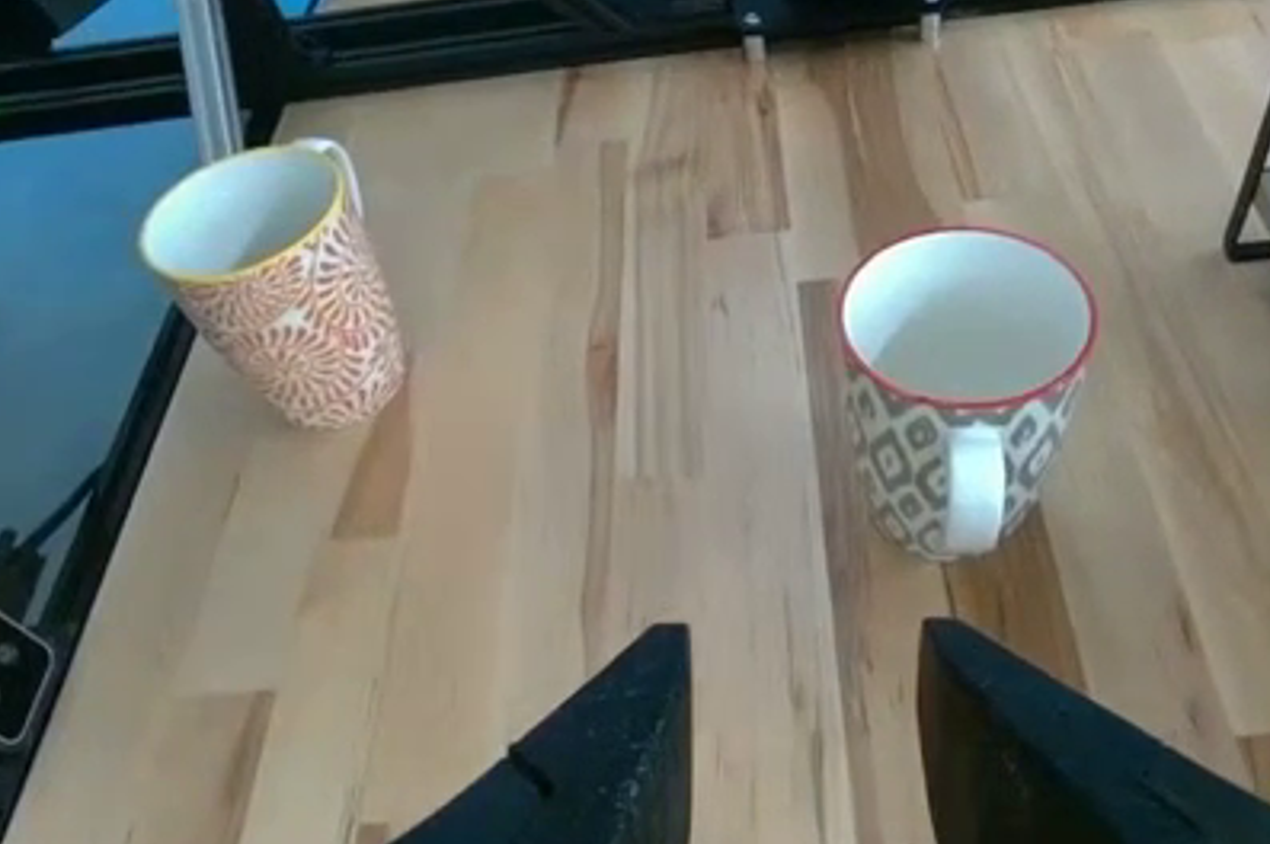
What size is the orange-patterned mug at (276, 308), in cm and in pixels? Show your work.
Actual size ≈ 12.1 cm
Opposite edges: (232, 158), (310, 425)
Size in the image = √((310 - 232)² + (425 - 158)²) = 278 px
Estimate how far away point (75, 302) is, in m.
1.96
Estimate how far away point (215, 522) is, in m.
0.47
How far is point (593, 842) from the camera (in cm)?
6.2
